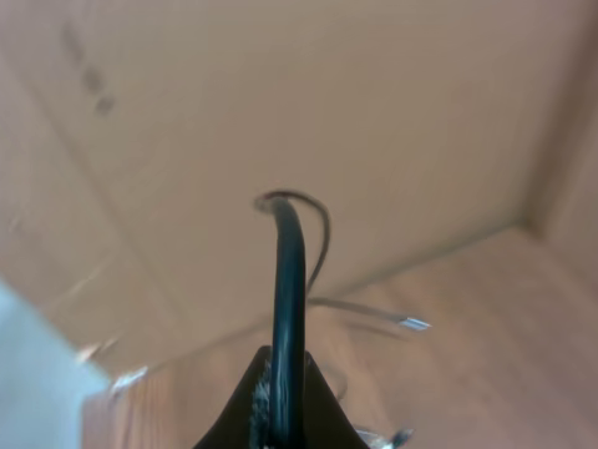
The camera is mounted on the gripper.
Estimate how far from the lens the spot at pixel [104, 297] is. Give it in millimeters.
I'd estimate 511 mm.
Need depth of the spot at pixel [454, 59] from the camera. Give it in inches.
Around 18 in.
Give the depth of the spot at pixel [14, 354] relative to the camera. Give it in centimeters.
The camera is 132 cm from the spot at pixel [14, 354].
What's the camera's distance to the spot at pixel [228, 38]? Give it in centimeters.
Somewhere near 36 cm.
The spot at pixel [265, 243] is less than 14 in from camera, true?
no
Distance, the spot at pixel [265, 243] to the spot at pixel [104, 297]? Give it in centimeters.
approx 22 cm
